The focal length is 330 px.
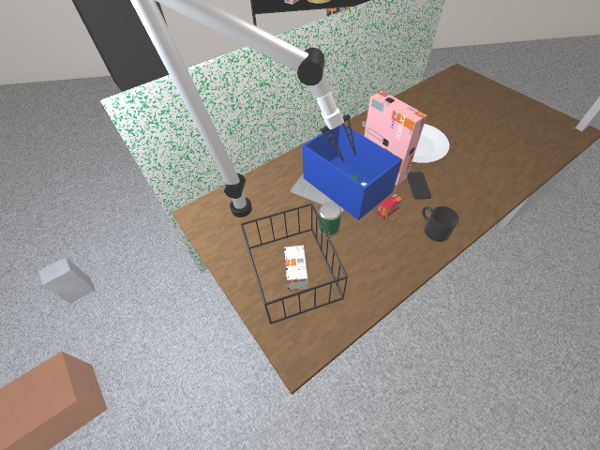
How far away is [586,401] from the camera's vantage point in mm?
1502

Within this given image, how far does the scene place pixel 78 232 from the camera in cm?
217.5

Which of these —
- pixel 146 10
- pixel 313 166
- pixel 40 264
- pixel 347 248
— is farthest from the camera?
pixel 40 264

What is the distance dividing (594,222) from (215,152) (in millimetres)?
2419

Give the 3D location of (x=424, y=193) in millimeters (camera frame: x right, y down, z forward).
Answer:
(480, -121, 1259)

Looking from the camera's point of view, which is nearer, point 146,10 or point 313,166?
point 146,10

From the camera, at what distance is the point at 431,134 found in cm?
146.1

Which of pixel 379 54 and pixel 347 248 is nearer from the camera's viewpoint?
pixel 347 248

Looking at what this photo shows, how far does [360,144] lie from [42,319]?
1952mm

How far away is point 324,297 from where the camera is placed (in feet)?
3.372

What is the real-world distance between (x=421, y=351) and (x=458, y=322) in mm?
274

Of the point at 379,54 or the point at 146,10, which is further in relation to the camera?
the point at 379,54

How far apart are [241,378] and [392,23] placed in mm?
1893

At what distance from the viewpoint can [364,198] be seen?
1109mm

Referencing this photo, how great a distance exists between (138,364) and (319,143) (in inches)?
55.95

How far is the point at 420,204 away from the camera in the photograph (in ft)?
4.059

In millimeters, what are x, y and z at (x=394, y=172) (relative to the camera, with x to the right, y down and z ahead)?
(334, -188, 1156)

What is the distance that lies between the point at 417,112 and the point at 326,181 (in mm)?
382

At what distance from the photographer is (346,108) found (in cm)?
179.8

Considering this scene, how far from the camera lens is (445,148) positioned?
139.1 centimetres

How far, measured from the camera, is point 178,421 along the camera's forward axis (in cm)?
150.7

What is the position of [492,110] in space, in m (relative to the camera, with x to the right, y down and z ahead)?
(0.927, -0.552, 1.568)

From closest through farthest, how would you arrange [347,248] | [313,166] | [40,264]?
[347,248]
[313,166]
[40,264]
